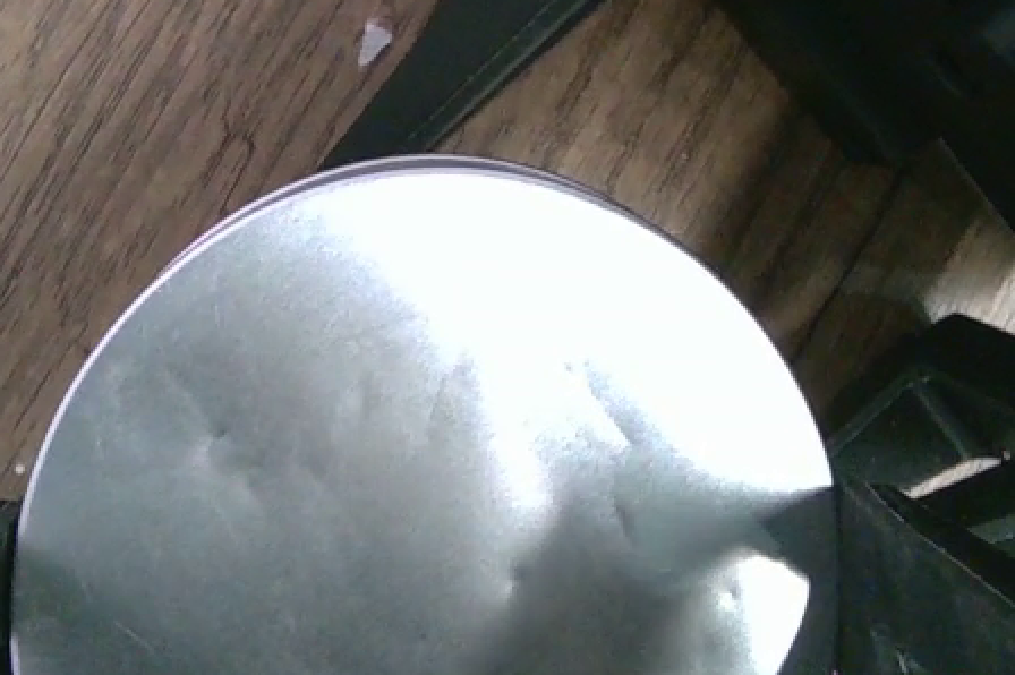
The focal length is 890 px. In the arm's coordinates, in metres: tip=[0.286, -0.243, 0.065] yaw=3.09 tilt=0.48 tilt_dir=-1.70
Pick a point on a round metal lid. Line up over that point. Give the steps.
Round metal lid: at (438, 470)
Spot straight below the gripper: (440, 546)
Error right in the picture ≈ -0.001 m
Error up in the picture ≈ 0.011 m
Picture right, in the arm's axes = (cos(yaw), sin(yaw)) = (cos(3.09), sin(3.09)) = (-0.999, 0.052)
Picture up, in the arm's axes = (-sin(yaw), cos(yaw)) = (-0.052, -0.999)
Move = error right × picture right + error up × picture up = -0.001 × (-0.999, 0.052) + 0.011 × (-0.052, -0.999) = (0.000, -0.011) m
New position = tip + move = (0.286, -0.243) + (0.000, -0.011) = (0.286, -0.254) m
Distance to move = √(0.000² + (-0.011)²) = 0.011 m
Lined up to begin with (within 0.02 m)? 0.011 < 0.02, so yes
